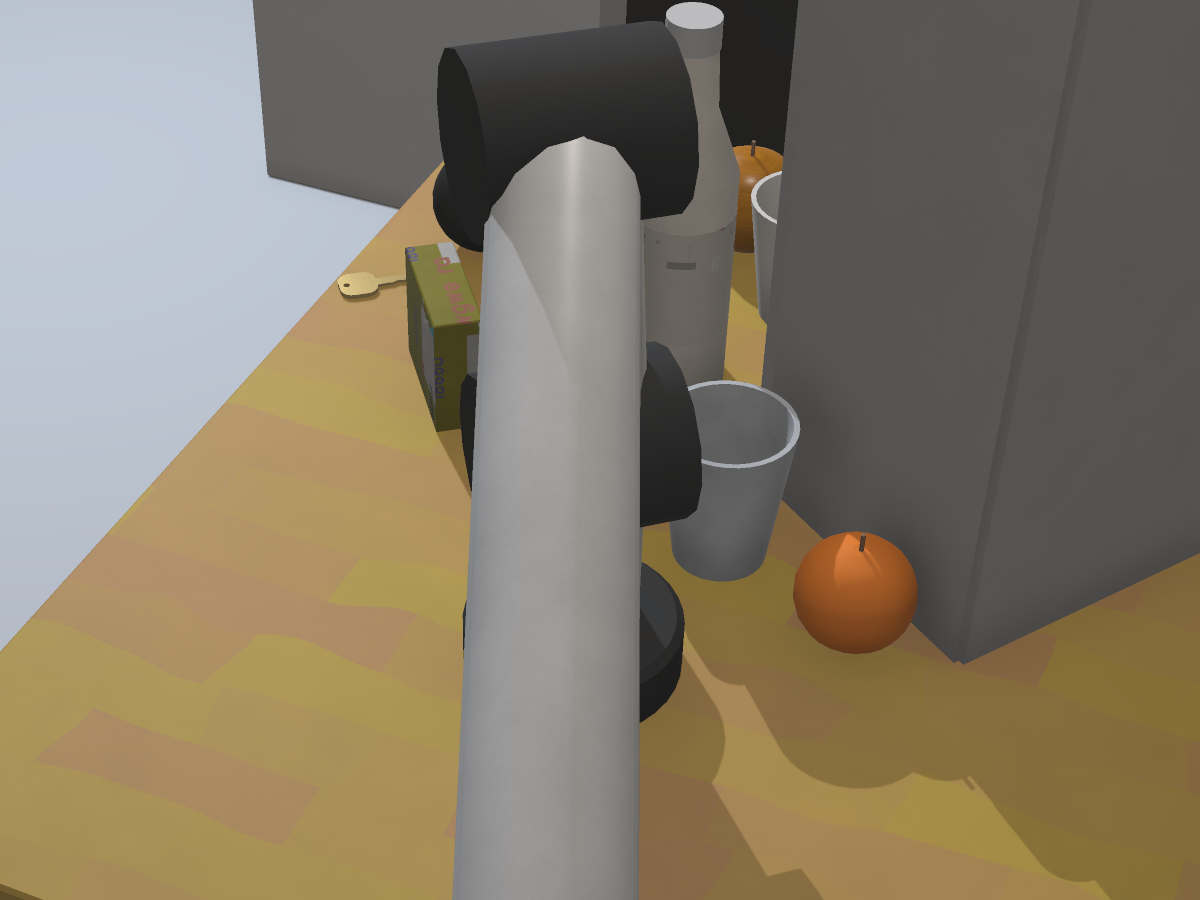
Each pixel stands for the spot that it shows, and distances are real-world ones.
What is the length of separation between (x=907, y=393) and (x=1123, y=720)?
193 mm

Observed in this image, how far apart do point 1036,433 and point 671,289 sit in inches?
10.35

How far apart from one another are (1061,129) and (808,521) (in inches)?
12.87

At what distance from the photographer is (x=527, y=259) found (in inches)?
31.75

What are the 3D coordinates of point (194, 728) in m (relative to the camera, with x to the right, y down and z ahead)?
(-0.194, 0.133, 0.993)

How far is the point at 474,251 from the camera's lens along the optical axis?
131.5cm

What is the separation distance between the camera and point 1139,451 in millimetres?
1018

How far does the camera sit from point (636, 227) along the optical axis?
838 millimetres

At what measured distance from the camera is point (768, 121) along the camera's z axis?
1.72 metres

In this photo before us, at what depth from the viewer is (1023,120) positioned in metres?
0.86

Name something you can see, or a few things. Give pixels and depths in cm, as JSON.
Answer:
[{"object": "box", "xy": [441, 328], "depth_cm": 112.8}, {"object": "cup", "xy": [736, 490], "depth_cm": 103.2}]

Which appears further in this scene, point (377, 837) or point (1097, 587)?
point (1097, 587)

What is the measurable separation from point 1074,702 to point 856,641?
0.369 ft

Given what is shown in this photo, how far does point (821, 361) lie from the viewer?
1.06m

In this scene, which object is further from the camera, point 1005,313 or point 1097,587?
point 1097,587

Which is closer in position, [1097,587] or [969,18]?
[969,18]

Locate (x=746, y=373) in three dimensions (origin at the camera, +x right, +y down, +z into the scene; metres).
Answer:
(0.086, -0.045, 1.224)

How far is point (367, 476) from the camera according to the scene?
1.14 m
